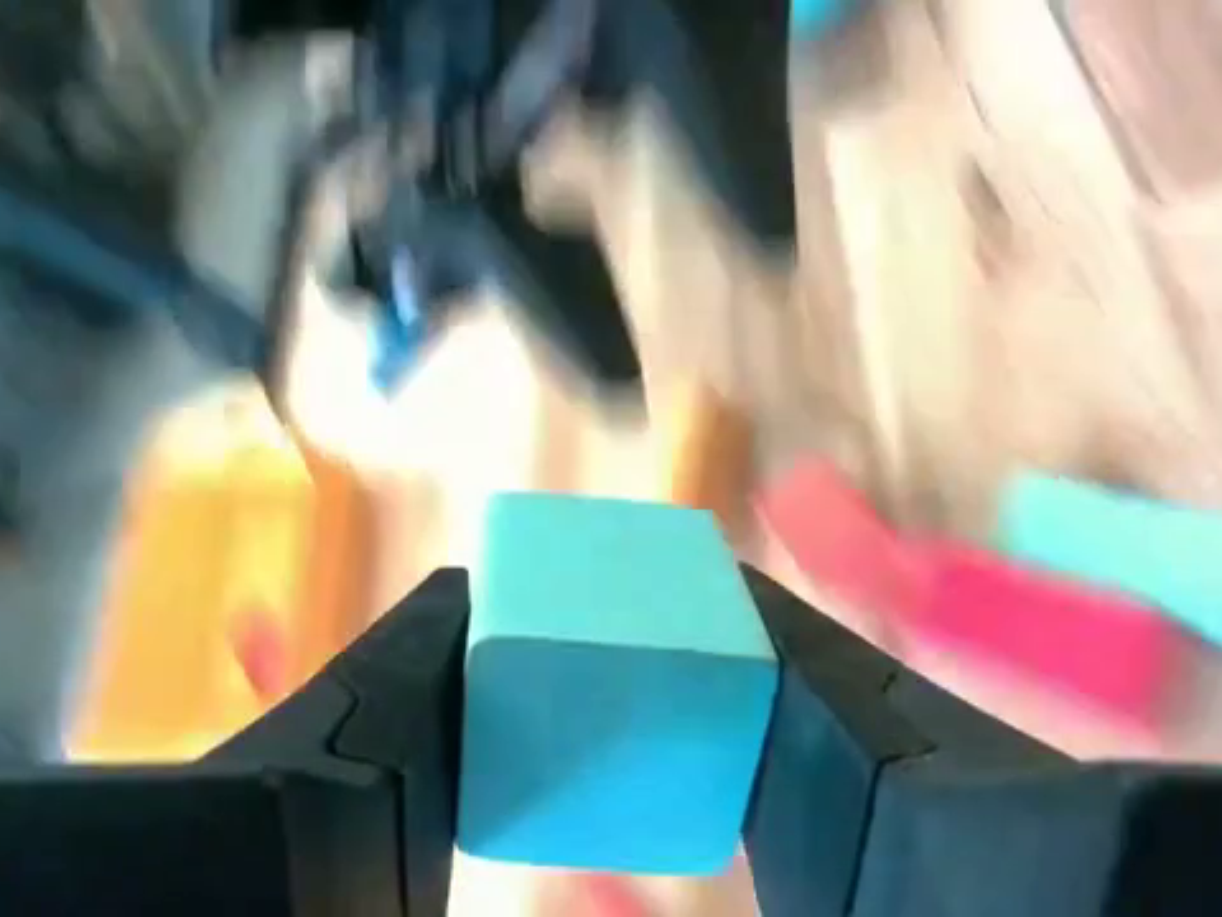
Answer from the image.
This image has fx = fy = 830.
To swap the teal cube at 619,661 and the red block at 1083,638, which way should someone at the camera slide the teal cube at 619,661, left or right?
right
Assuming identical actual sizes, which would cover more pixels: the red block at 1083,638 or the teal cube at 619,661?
the teal cube
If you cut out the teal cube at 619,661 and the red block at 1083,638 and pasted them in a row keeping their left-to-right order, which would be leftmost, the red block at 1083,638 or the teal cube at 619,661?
the teal cube
